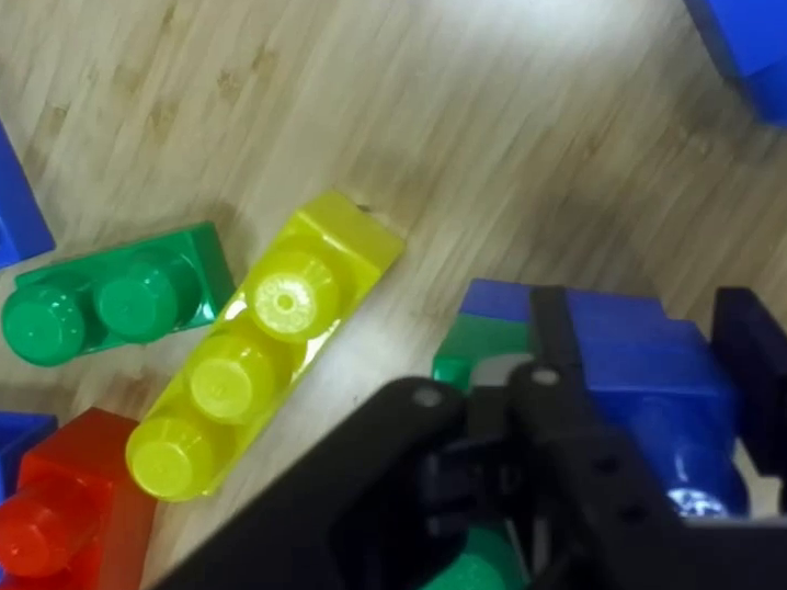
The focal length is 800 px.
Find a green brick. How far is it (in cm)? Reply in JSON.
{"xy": [111, 298], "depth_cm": 23.4}
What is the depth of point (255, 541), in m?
0.089
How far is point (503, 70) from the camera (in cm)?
24.8
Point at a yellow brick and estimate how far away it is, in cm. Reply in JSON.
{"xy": [334, 249], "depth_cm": 22.3}
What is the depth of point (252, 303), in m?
0.214
